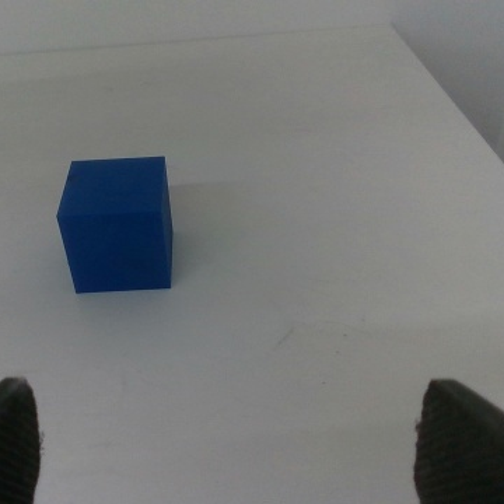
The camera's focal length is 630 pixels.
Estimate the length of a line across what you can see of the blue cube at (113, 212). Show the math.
True size: about 6.9 cm
Endpoints: (111, 160), (118, 290)
Apparent size = sqrt((118 - 111)^2 + (290 - 160)^2) = 130 px
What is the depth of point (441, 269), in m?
0.33
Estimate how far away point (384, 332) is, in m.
0.30
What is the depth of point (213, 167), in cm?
42.5
